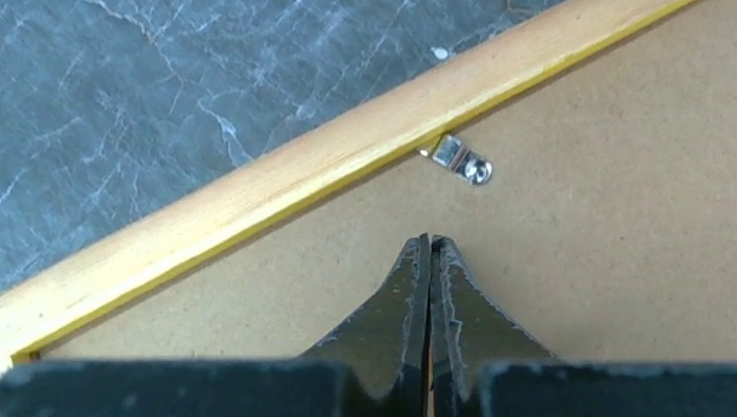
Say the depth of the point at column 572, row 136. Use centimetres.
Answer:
16.1 cm
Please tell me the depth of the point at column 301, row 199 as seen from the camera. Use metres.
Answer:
0.155 m
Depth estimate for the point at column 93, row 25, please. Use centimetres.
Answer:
18.9 cm
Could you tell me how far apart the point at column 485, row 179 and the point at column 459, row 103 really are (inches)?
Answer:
0.8 in
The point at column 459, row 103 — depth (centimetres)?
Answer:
15.6 cm
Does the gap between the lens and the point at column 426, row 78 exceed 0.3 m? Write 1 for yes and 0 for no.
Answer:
0
